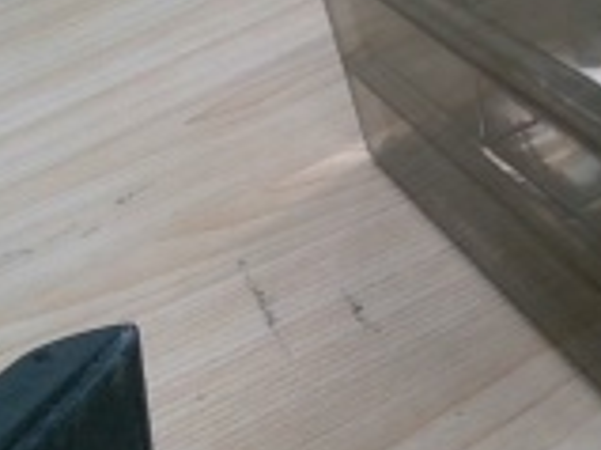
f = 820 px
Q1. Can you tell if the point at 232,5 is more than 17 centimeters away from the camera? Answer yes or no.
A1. yes

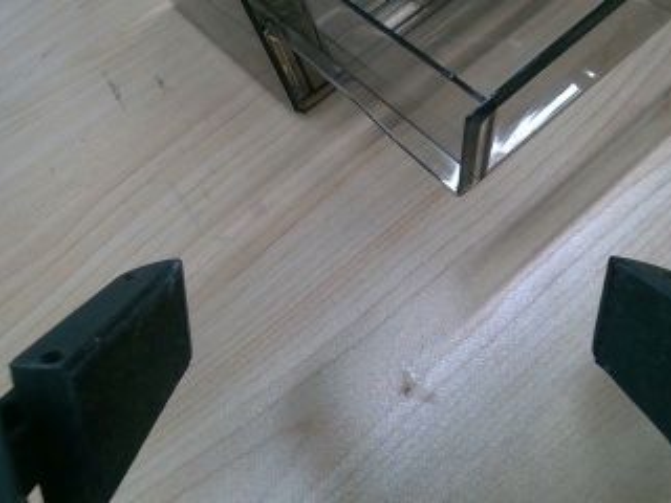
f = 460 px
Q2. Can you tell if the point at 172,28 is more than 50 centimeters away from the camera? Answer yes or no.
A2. no

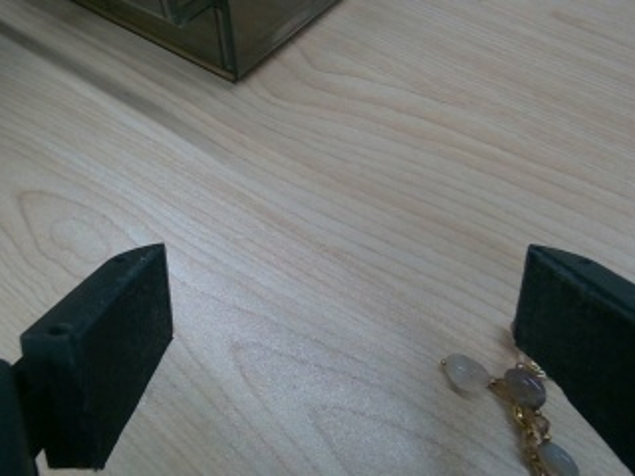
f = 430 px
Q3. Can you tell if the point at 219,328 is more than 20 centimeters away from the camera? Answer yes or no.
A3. no

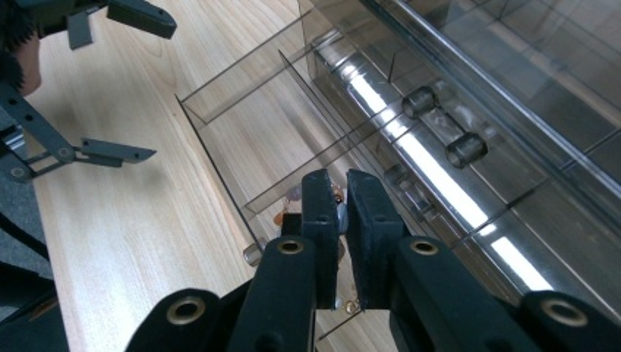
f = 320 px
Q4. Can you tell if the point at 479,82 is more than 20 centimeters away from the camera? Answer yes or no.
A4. no

